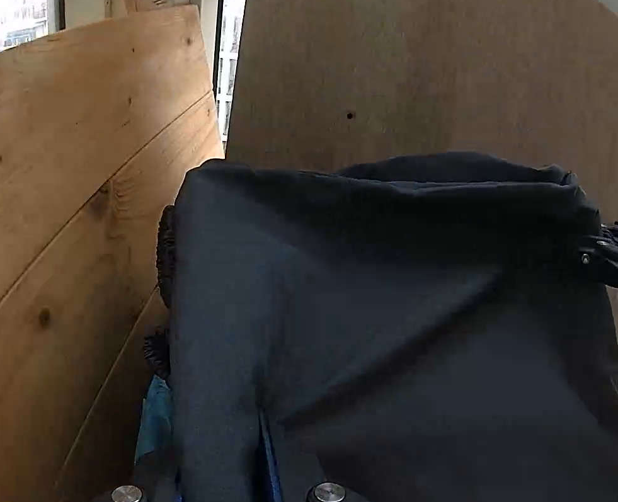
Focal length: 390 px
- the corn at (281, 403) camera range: corn not found
- dark cloth pixel: (392, 332)
- point (352, 243) distance to camera: 15.5 centimetres
